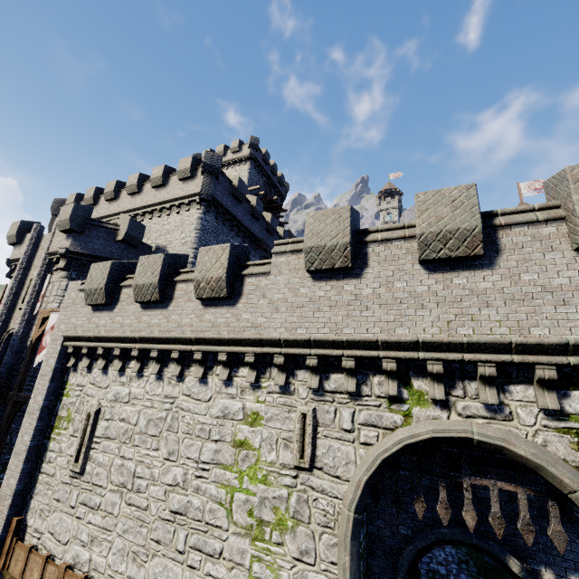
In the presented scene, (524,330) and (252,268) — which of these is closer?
(524,330)

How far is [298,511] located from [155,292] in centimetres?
819

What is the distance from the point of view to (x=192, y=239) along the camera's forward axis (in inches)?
831

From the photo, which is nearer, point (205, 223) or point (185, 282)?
point (185, 282)

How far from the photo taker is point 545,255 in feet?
20.7

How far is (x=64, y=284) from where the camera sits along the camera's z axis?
19.0 metres

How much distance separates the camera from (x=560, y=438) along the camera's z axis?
569cm

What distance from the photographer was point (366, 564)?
8.07 metres

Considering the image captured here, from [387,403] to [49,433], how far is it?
1345 centimetres

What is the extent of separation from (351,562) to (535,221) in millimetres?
8557

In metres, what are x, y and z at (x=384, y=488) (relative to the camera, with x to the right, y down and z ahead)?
(2.84, 5.97, 8.70)

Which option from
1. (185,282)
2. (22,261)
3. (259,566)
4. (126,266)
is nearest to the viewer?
(259,566)

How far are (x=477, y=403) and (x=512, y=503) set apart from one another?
3.60m

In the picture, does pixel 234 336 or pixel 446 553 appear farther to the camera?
pixel 446 553

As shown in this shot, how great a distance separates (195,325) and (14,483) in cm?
959

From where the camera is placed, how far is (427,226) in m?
7.05

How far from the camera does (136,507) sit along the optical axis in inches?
358

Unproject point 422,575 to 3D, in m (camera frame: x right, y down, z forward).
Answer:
(5.31, 11.47, 11.60)

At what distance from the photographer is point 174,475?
29.2ft

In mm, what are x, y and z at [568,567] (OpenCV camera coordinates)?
(6526, 6505, 6770)

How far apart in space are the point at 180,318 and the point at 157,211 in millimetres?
16795

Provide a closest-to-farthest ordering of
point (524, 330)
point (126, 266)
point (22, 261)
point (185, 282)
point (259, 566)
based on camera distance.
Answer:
point (524, 330) < point (259, 566) < point (185, 282) < point (126, 266) < point (22, 261)

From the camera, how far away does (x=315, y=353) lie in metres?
7.82
